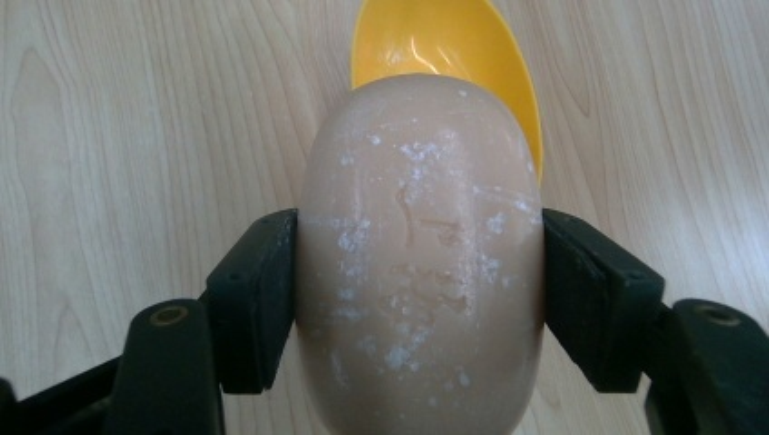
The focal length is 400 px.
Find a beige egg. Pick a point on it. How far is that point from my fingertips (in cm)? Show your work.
Where the fingertips would meet: at (415, 240), depth ≈ 11.2 cm
Beige egg: at (419, 258), depth ≈ 7.0 cm
Ahead = object depth - fingertip depth = 7.0 - 11.2 = -4.2 cm
Right of the fingertips ≈ -0.2 cm
Down from the fingertips ≈ 0.1 cm
Distance = √(ahead² + right² + down²) = √((-4.2)² + (-0.2)² + 0.1²) = 4.2 cm
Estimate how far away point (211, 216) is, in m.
0.20
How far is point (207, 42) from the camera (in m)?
0.21
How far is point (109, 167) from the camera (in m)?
0.19
